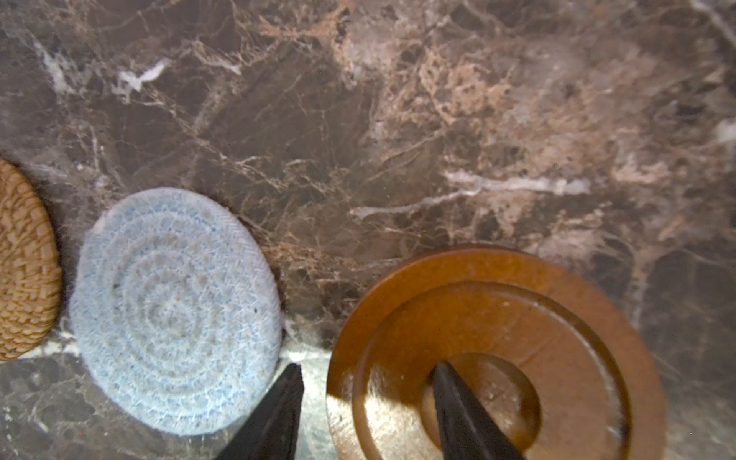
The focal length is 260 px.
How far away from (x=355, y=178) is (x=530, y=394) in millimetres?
93

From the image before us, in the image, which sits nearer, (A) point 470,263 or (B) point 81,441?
(A) point 470,263

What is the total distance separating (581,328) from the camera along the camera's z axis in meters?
0.080

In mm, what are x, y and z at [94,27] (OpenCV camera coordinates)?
(-122, -85, 116)

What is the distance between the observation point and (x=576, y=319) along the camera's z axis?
8.0 cm

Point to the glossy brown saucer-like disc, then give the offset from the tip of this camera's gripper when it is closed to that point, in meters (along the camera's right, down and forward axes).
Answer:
(518, 319), offset (0.050, -0.024, -0.011)

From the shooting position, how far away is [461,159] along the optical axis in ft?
0.305

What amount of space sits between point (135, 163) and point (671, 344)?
0.220 m

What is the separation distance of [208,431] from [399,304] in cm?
10.6

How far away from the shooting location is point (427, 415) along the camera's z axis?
9.4 centimetres

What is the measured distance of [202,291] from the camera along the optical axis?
110 millimetres

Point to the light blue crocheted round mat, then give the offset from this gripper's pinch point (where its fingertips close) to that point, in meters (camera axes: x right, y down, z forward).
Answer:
[175, 311], offset (-0.083, -0.017, 0.020)

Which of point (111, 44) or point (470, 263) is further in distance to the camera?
point (111, 44)

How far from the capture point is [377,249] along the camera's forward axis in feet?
0.332

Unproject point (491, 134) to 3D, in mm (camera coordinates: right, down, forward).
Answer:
(44, -31, 90)

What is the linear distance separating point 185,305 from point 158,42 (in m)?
0.107

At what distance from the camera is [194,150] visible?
4.41 inches

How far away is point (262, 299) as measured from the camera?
10.4 cm

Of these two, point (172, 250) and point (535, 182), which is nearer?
point (535, 182)
